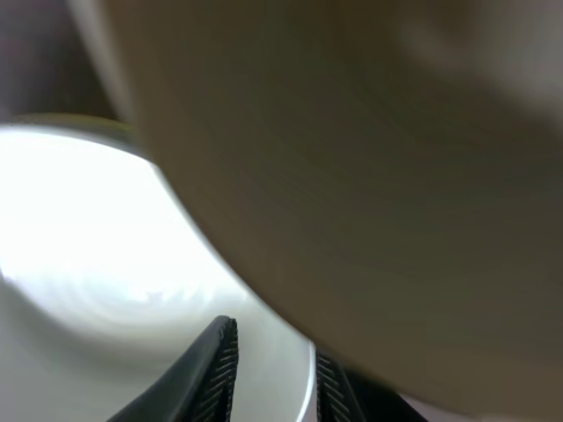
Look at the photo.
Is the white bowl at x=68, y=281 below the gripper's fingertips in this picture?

no

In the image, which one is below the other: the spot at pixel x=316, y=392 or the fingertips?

the spot at pixel x=316, y=392

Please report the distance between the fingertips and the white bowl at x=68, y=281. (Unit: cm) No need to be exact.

9cm

